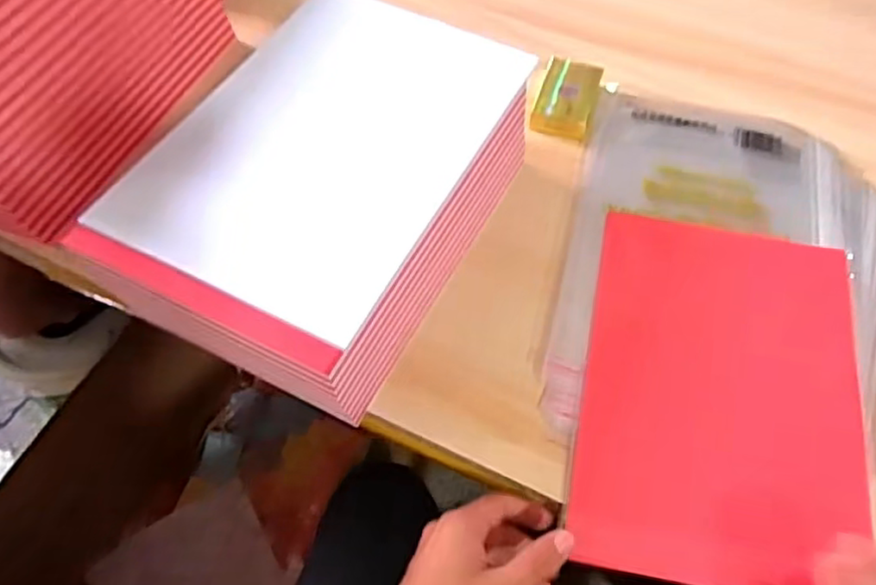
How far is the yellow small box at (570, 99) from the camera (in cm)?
66.6
